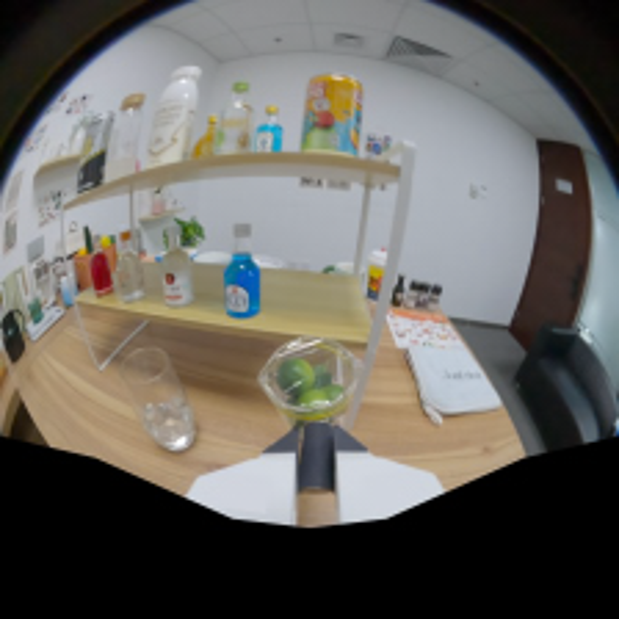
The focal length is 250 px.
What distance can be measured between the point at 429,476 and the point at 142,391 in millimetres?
235

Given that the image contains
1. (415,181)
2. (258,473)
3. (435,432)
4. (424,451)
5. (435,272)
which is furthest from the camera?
(435,272)

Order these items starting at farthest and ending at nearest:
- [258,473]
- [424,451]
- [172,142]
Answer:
[424,451] → [172,142] → [258,473]

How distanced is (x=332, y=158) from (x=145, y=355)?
270 millimetres

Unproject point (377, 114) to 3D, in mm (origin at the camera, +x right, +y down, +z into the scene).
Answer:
(557, -1624, 1419)

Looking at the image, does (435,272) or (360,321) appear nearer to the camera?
(360,321)

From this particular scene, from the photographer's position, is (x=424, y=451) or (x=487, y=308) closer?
(x=424, y=451)

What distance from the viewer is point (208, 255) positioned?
684mm

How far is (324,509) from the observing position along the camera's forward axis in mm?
203

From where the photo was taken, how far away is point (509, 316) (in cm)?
211.4

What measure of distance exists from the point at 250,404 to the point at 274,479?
292mm

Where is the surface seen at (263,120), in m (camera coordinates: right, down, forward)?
(-0.384, -1.607, 1.517)

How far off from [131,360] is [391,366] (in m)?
0.43

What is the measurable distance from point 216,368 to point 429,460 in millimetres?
378

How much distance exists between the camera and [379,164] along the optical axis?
159 millimetres

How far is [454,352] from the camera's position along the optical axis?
47.2 centimetres

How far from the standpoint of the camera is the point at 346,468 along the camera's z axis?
0.08 metres

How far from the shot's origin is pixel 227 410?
1.061ft

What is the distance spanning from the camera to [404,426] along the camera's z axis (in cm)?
31.9

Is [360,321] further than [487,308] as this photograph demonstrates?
No

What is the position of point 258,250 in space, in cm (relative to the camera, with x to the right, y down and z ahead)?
(-46.0, -54.9, 208.8)

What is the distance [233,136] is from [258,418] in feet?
1.15

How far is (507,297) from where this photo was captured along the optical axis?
2.02 meters
